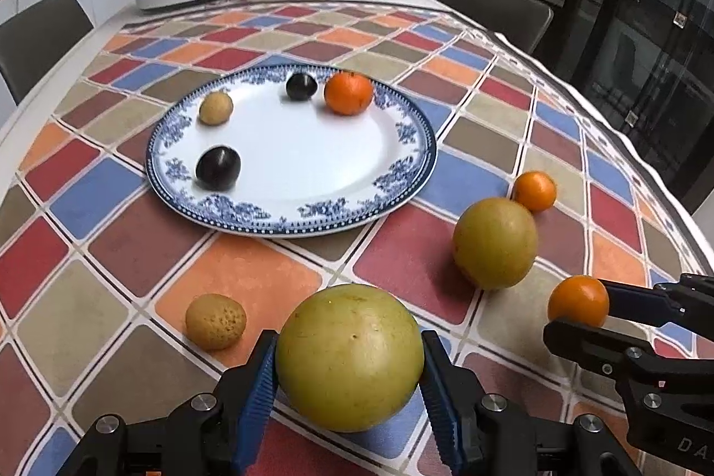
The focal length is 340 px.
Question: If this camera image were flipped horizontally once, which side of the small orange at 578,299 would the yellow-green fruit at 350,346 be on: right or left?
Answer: right

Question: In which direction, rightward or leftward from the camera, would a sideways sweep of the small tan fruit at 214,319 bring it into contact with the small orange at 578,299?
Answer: rightward

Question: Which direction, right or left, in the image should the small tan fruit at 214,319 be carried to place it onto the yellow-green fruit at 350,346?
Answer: right

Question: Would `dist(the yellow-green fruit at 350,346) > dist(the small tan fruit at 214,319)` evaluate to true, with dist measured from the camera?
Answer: no

